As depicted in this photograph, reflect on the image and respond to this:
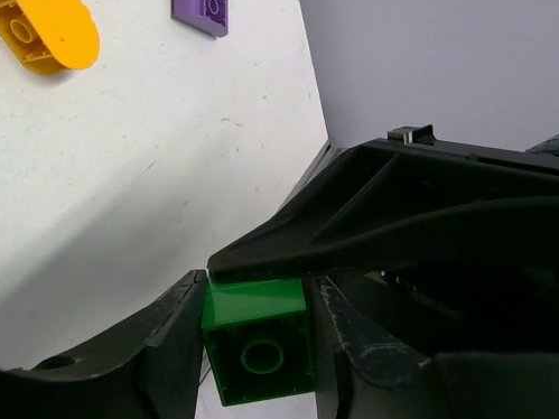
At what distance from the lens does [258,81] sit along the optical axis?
19.56 inches

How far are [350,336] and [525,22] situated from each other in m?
0.596

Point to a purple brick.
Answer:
[199,7]

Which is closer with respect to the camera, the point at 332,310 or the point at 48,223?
the point at 332,310

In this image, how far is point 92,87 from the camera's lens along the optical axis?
1.004ft

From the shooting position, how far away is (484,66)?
0.592 m

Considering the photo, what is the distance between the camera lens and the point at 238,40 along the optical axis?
18.04 inches

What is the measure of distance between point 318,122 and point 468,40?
0.220m

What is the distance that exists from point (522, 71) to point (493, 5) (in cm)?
9.3

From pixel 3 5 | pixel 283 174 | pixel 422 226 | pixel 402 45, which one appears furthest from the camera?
pixel 402 45

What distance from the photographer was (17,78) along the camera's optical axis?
0.852 feet

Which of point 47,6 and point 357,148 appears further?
point 47,6

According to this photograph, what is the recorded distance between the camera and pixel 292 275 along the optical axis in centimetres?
14.1

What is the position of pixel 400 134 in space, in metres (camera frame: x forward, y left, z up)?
(0.170, -0.046, 0.028)

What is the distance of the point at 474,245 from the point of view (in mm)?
124

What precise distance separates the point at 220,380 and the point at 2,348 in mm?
191

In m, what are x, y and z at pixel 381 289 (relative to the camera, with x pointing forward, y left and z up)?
(0.181, -0.042, -0.033)

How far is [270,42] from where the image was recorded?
1.696 feet
